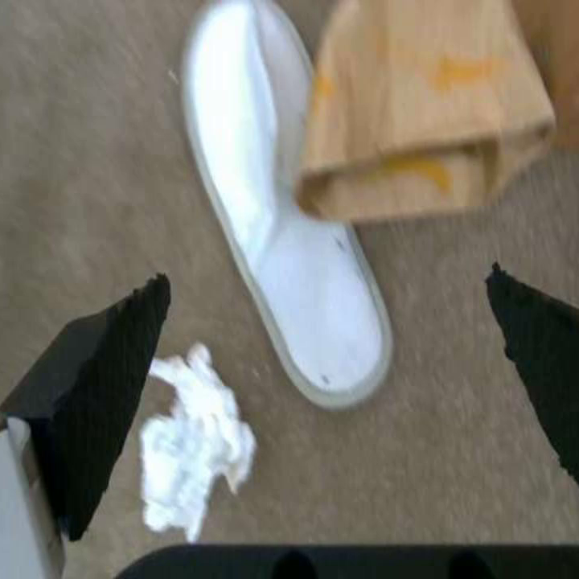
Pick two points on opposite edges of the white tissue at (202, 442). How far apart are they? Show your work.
Real span ~ 8.4 cm
Opposite edges: (142, 444), (255, 441)
Span in the image = sqrt((255 - 142)**2 + (444 - 441)**2) = 113 px
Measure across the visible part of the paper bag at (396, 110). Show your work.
Real span ~ 16.3 cm
Opposite edges: (310, 110), (552, 110)
Span in the image = 552 - 310 = 242 px
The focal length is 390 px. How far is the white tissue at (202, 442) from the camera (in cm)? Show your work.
Depth = focal length * real span / span in the image = 390 * 8.4 / 113 = 29.0 cm
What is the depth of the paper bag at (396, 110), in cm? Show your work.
Depth = focal length * real span / span in the image = 390 * 16.3 / 242 = 26.3 cm
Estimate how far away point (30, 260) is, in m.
0.320
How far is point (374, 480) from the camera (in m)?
0.299
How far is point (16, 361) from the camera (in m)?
0.309
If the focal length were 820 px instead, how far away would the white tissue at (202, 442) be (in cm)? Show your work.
Depth = focal length * real span / span in the image = 820 * 8.4 / 113 = 61.0 cm
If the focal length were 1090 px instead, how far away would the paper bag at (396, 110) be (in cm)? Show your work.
Depth = focal length * real span / span in the image = 1090 * 16.3 / 242 = 73.4 cm
